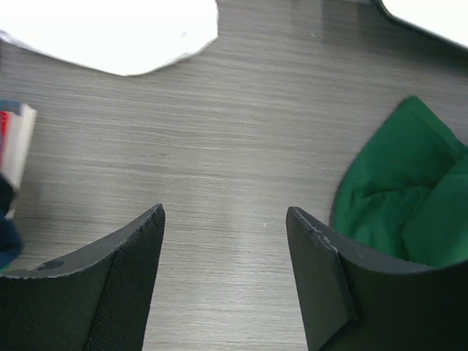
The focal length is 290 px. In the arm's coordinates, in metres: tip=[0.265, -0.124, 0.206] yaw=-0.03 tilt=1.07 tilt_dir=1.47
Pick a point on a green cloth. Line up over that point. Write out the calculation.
Green cloth: at (402, 199)
Going straight down, the gripper lands at: (209, 222)
Offset right in the image ~ 0.236 m
Offset up in the image ~ 0.028 m
Image right, in the arm's axes = (cos(yaw), sin(yaw)) = (cos(-0.03), sin(-0.03)) = (1.000, -0.030)
Image up, in the arm's axes = (-sin(yaw), cos(yaw)) = (0.030, 1.000)
Move = offset right * image right + offset up * image up = 0.236 * (1.000, -0.030) + 0.028 * (0.030, 1.000) = (0.237, 0.021) m
Target = tip + move = (0.265, -0.124) + (0.237, 0.021) = (0.502, -0.103) m
Distance to move = sqrt(0.237**2 + 0.021**2) = 0.238 m
Lined up before moving (within 0.02 m)? 0.238 >= 0.02, so no
